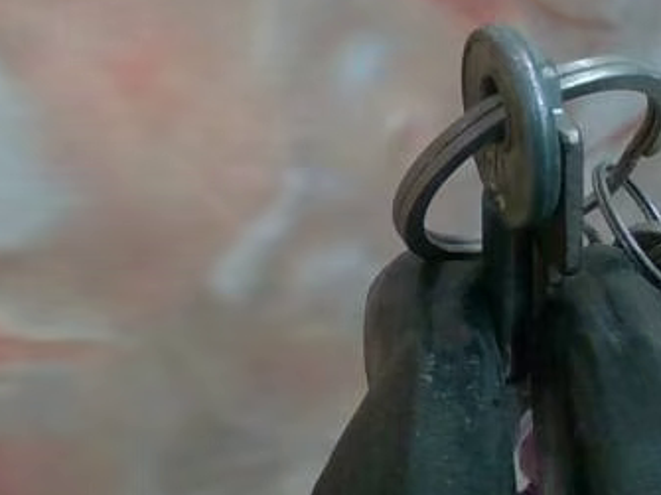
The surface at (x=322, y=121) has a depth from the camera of 17.0 cm.
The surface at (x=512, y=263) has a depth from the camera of 8.6 cm.
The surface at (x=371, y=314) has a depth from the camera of 9.6 cm.
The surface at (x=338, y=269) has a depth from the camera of 19.3 cm.
